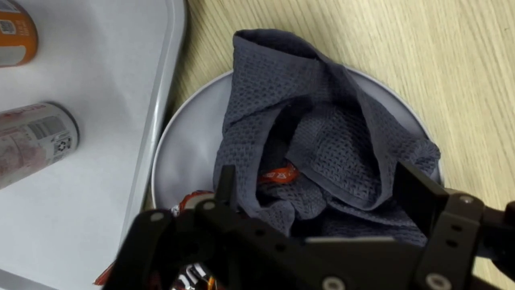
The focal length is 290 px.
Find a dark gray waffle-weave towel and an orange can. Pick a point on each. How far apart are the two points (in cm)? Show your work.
Dark gray waffle-weave towel: pixel (304, 120), depth ≈ 23.5 cm
Orange can: pixel (18, 34), depth ≈ 24.1 cm
Difference in the image plane ≈ 24.4 cm
Depth difference = 24.1 - 23.5 = 0.6 cm
Straight-line distance = √(difference in the image plane² + depth difference²) = √(24.4² + 0.6²) = 24.4 cm
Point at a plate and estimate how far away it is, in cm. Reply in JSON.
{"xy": [190, 141], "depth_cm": 27.4}
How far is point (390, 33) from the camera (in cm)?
23.3
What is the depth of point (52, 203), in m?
0.319
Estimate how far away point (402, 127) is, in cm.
22.6
